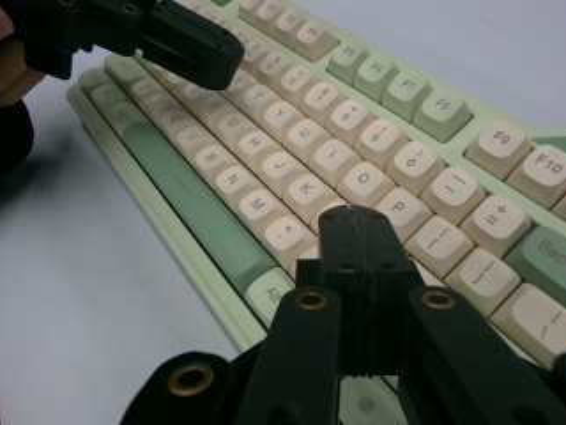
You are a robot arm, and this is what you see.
Query: For my lab report, what is the width of the space bar at <243, 259> (centimetres)? Digits only.
Result: 1.7
Query: What is the Euclidean distance between the space bar at <243, 259> and the keyboard at <542, 224> (centimetres)? Digits only.
Result: 10.8
